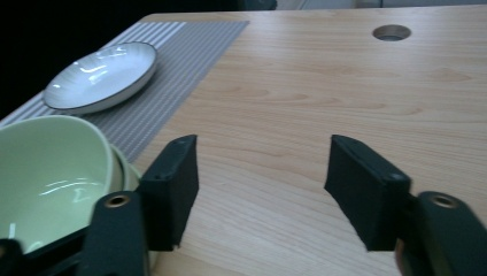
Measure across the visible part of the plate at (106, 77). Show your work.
True size ~ 17.4 cm
Opposite edges: (47, 104), (156, 54)
Size in pixels = sqrt((156 - 47)**2 + (104 - 54)**2) = 120 px
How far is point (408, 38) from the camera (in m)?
0.345
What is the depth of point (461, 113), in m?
0.245
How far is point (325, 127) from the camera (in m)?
0.266
